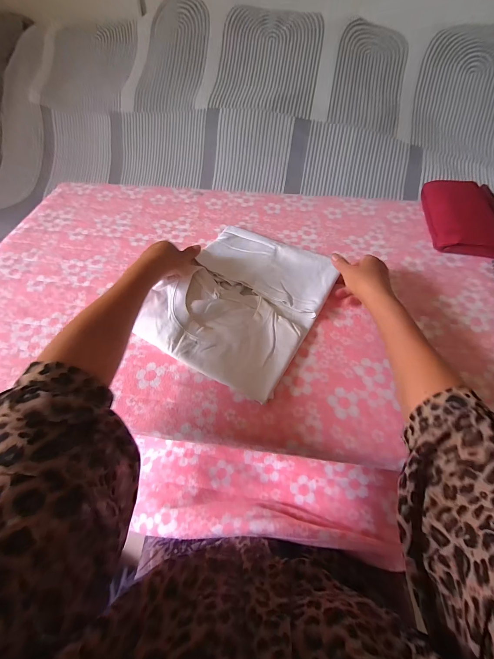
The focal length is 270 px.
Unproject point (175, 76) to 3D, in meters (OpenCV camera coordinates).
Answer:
(-0.296, -1.038, 1.112)

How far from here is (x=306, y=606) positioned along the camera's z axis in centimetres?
24.2

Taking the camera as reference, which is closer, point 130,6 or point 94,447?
point 94,447

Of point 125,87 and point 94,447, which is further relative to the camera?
point 125,87

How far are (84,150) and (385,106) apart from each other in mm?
1313

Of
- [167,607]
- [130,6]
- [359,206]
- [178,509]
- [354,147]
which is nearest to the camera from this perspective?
[167,607]

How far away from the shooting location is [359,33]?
1.084 meters

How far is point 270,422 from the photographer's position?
1.220ft

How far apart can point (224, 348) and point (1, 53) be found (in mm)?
2189

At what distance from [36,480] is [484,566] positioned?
0.338 metres

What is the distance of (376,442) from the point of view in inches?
13.99

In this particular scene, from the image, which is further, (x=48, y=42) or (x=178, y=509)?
(x=48, y=42)

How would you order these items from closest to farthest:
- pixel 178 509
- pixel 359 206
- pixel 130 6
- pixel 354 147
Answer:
pixel 178 509 → pixel 359 206 → pixel 354 147 → pixel 130 6

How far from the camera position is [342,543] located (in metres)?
0.390

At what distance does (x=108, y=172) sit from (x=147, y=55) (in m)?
0.502

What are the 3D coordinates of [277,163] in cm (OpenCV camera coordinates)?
(11.8, -64.7, 105.1)

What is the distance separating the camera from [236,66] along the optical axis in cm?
108.7

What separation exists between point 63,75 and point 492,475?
74.43 inches

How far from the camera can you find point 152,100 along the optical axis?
3.701ft

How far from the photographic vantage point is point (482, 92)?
3.440 feet

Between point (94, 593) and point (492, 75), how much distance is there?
1.783 metres

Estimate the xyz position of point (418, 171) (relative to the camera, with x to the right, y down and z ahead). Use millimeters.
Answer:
(647, -597, 1020)

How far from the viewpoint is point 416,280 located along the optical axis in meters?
0.530
